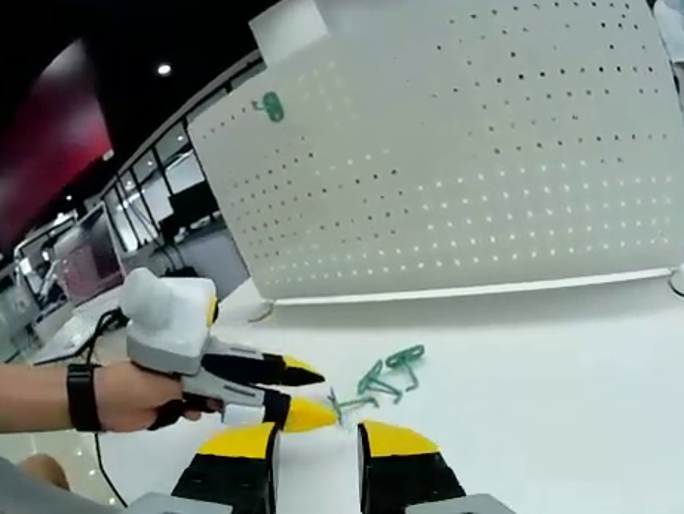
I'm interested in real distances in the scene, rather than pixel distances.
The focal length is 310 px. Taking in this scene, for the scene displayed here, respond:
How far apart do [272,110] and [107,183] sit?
6320 millimetres

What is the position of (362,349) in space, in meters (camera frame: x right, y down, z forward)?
(0.026, 0.113, 0.372)

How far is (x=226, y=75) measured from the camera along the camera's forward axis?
3.45 m

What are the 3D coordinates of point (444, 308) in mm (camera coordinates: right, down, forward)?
(135, 65, 393)

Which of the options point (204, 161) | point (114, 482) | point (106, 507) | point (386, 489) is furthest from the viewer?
point (204, 161)

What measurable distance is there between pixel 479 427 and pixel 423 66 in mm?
361

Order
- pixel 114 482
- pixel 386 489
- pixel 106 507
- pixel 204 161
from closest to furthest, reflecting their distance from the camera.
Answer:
pixel 386 489 < pixel 106 507 < pixel 114 482 < pixel 204 161

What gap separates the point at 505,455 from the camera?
18.0 centimetres

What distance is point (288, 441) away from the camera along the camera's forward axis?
265 millimetres

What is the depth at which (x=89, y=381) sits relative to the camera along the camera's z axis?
0.570ft

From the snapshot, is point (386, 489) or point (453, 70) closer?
point (386, 489)

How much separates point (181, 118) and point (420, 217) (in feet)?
15.90

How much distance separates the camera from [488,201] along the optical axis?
1.106ft

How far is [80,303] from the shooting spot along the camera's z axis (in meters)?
0.70

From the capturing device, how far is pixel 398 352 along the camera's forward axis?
1.129ft

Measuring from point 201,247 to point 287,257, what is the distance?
208.2cm

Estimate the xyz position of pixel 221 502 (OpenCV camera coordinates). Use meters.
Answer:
(-0.028, 0.058, 0.053)

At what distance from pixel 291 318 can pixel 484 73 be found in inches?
17.74

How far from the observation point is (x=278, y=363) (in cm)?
29.0

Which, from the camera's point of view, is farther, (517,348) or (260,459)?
(517,348)

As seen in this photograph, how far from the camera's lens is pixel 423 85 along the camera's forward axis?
1.008ft

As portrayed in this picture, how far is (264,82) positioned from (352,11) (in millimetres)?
2751

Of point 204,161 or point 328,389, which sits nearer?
point 328,389
